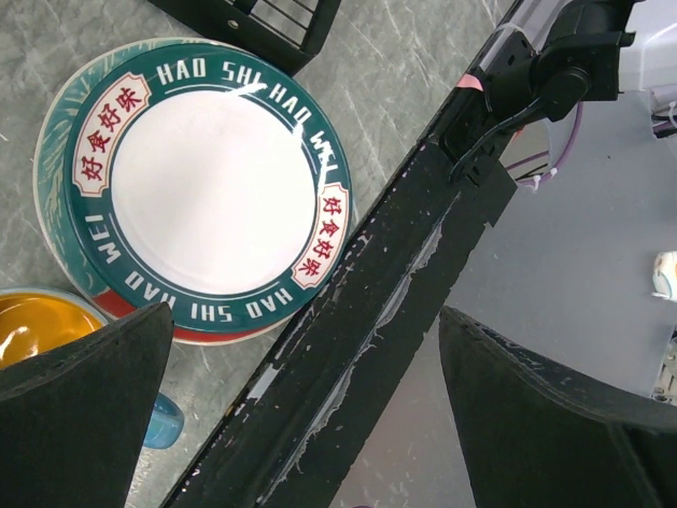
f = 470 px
Query: 140 mm forward along the gripper axis — would that still leave it short of the dish rack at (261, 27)? Answer yes or no.
Result: yes
Query: Horizontal alignment with the dish rack requires moving which way, left or right?
Result: left
